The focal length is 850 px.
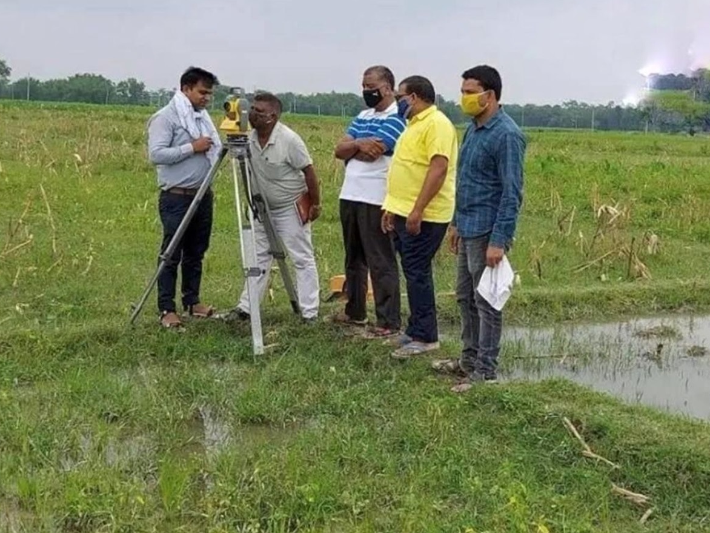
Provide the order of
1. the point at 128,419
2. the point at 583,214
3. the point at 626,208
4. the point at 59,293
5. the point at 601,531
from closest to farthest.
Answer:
the point at 601,531 < the point at 128,419 < the point at 59,293 < the point at 626,208 < the point at 583,214

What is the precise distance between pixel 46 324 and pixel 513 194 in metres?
3.47

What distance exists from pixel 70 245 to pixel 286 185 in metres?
3.48

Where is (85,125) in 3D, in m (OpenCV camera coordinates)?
(-6.78, -3.55, 21.49)

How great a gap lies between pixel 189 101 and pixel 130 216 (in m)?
4.84

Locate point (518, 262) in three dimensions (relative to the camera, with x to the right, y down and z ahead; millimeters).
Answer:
(1682, -37, 8805)

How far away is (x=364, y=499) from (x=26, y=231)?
6.04m

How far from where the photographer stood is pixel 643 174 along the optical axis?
1591 cm

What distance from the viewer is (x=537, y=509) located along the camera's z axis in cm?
344

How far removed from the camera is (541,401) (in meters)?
4.58

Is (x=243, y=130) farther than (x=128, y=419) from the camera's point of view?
Yes

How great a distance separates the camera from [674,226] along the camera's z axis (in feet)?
37.1

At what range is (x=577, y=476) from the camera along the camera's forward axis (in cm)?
379

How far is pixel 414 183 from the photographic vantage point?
17.0 ft

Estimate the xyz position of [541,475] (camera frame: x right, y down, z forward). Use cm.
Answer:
(84, 93, 383)

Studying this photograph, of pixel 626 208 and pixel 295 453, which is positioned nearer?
pixel 295 453

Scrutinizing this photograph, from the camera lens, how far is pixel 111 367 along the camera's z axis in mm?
5250

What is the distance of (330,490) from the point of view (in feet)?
11.4

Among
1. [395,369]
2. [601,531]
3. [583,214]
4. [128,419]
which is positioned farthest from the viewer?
[583,214]

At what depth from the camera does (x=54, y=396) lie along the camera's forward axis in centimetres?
457

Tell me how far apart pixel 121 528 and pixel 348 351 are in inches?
98.0

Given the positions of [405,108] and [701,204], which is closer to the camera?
[405,108]

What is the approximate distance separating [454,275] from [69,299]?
354cm
